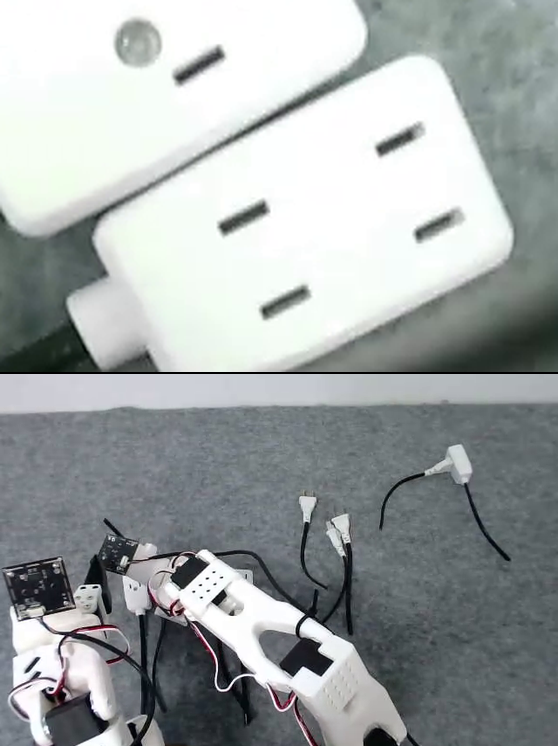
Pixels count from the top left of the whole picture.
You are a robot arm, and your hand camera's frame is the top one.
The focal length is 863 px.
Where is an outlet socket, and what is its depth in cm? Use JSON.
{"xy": [297, 232], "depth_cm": 10.6}
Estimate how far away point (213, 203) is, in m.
0.10
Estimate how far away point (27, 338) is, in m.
0.12
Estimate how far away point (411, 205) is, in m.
0.11
